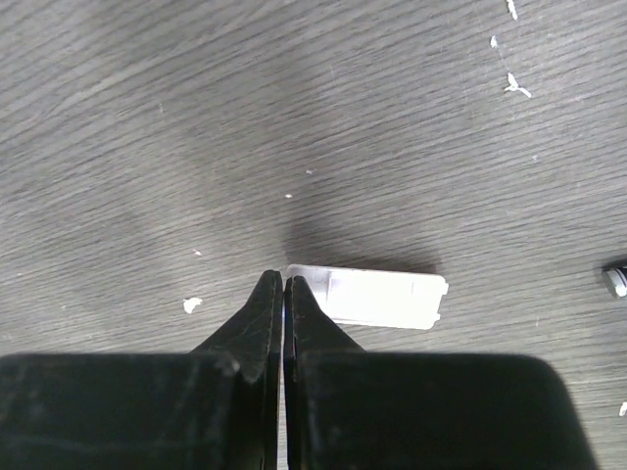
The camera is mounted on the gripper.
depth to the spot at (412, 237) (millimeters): 151
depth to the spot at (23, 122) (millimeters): 145
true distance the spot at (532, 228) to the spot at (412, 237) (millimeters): 39
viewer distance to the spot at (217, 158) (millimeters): 144
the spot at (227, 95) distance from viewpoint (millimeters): 134
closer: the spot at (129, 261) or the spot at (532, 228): spot at (532, 228)
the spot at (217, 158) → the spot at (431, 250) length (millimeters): 82
